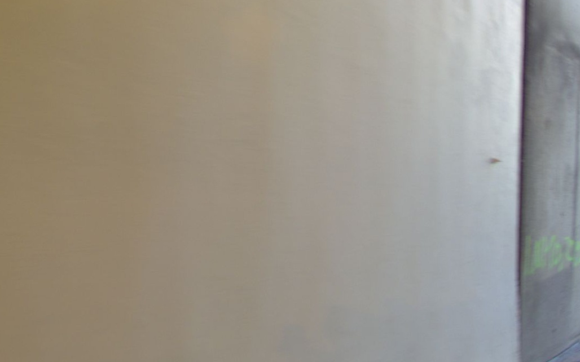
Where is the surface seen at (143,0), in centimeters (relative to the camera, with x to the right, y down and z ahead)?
(-56, -67, 209)

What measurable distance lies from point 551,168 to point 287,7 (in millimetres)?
2395

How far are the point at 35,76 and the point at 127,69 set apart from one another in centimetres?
33

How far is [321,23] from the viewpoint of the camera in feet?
8.31

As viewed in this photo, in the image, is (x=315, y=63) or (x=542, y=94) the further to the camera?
(x=542, y=94)

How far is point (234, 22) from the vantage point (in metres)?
2.29

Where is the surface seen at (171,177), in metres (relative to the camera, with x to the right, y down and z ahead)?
(-0.47, -0.01, 2.19)

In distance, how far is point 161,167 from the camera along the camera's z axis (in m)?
2.18

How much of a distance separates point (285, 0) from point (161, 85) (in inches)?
26.8

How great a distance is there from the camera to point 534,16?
141 inches

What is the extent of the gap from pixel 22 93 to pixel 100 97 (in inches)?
10.5

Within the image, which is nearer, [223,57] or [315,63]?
[223,57]

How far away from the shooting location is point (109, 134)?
6.73 feet

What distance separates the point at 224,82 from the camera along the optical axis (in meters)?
2.27

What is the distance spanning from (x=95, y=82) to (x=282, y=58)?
822 mm

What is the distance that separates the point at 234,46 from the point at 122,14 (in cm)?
49

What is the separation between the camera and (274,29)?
2.40 metres

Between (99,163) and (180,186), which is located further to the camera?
(180,186)

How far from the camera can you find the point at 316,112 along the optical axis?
2.55 meters

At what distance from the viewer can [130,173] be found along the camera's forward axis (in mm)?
2109

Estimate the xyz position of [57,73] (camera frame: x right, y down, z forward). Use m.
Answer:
(-0.84, -0.37, 1.95)

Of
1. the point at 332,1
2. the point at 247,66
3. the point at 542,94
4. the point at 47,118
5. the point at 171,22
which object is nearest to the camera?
the point at 47,118

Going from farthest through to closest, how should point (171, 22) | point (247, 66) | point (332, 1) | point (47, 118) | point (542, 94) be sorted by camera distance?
point (542, 94) > point (332, 1) > point (247, 66) > point (171, 22) > point (47, 118)
